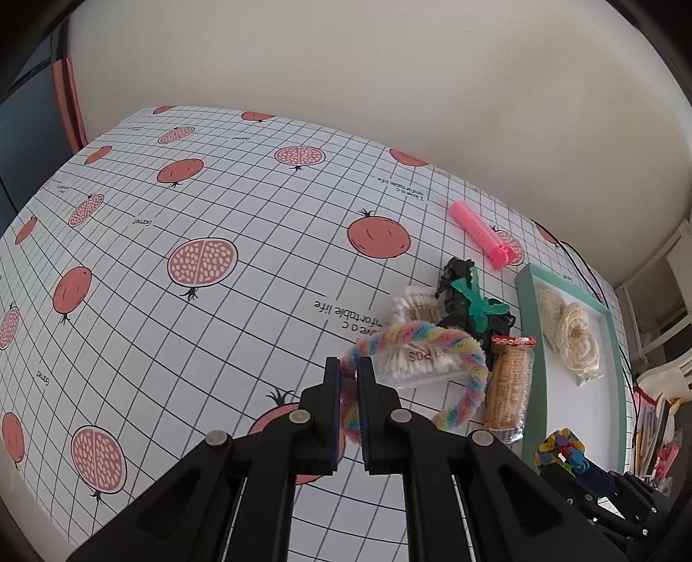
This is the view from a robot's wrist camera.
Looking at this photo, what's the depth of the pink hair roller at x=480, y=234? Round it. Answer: 29 centimetres
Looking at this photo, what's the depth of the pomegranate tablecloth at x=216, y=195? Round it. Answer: 27 centimetres
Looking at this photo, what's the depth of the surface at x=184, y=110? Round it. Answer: 40 centimetres
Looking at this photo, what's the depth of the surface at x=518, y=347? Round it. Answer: 18 centimetres
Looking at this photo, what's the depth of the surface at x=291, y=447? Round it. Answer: 6 centimetres
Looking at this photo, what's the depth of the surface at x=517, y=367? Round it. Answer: 17 centimetres
